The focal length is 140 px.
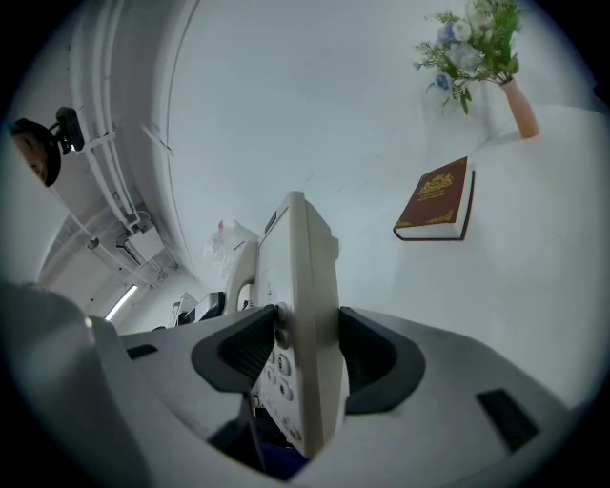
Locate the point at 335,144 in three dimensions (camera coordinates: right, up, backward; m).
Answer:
(0.102, 0.306, -0.412)

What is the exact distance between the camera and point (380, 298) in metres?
0.290

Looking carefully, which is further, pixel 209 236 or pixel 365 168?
pixel 209 236

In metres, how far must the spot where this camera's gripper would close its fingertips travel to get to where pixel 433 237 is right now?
0.306

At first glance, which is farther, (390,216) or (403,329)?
(390,216)

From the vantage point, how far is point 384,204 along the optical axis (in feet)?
1.524

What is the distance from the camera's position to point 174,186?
105.3 cm

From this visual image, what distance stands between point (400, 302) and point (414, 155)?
406 mm

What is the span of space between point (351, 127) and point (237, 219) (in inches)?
32.34

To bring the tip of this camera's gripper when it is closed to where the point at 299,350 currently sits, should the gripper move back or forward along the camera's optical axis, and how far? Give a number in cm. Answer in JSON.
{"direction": "back", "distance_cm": 2.3}

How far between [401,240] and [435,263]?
0.128m

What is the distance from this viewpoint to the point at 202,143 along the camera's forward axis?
0.619 meters

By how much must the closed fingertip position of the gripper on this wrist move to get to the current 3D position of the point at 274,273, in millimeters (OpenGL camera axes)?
(-20, 23, -15)

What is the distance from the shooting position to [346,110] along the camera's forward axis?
33.2cm

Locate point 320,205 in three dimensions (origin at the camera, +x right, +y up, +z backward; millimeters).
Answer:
(66, 137, -581)

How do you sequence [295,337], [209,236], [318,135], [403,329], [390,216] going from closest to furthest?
[403,329], [295,337], [318,135], [390,216], [209,236]

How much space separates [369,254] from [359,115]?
42.4 centimetres

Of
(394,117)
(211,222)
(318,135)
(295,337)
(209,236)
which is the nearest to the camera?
(295,337)

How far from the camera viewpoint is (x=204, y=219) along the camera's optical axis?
1130 mm

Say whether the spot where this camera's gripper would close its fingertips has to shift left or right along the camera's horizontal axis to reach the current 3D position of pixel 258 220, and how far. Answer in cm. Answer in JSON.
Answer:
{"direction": "left", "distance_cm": 25.9}

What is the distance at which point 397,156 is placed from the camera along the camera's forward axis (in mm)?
355

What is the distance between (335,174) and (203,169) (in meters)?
0.817

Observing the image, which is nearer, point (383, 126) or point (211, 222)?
point (383, 126)

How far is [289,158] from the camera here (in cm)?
50.9

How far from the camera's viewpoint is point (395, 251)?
33.9 cm

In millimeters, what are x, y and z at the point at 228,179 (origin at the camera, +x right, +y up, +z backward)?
(-422, 326, -708)

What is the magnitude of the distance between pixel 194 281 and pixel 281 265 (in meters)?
5.437
